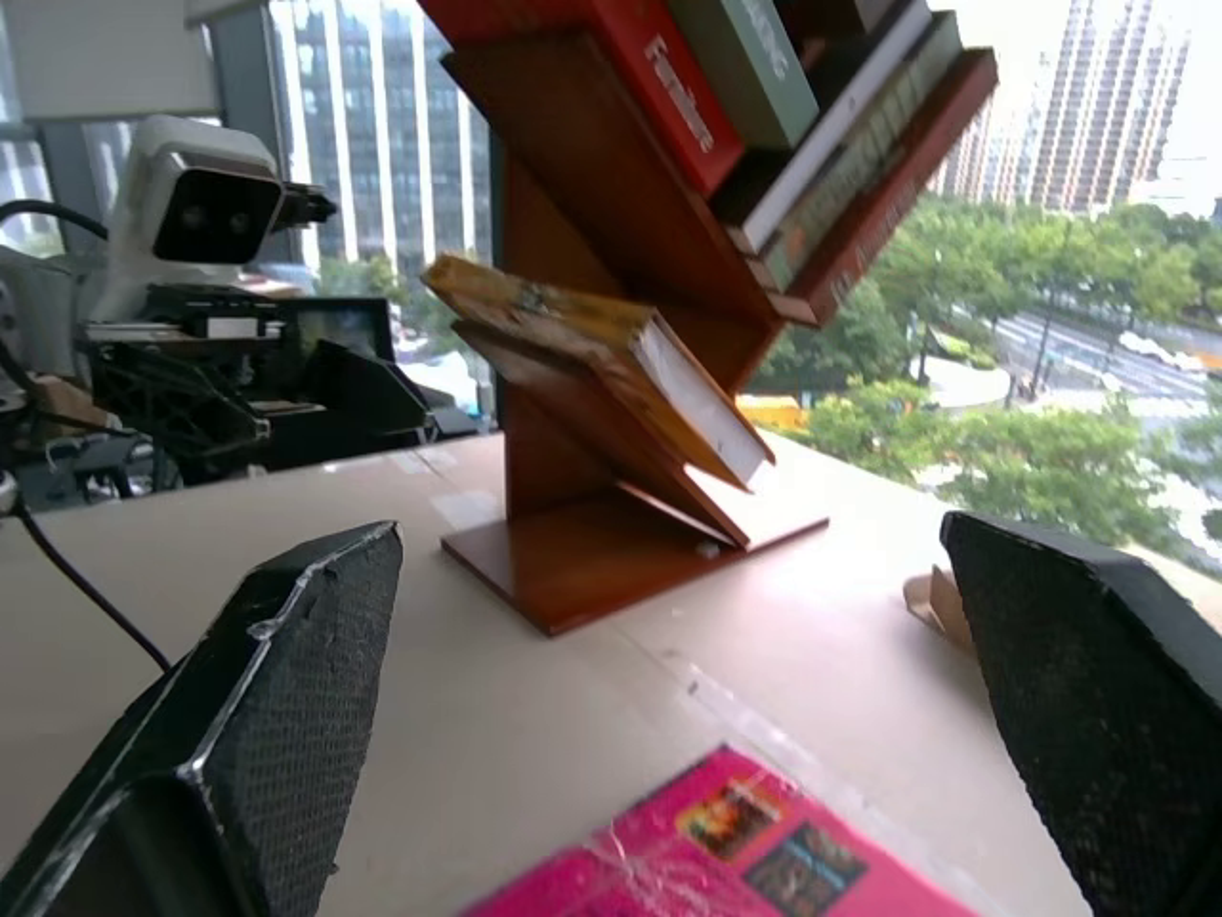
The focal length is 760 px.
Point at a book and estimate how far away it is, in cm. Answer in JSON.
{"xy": [736, 37], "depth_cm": 38.3}
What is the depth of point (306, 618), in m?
0.075
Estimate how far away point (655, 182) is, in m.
0.457
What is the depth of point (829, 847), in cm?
30.1
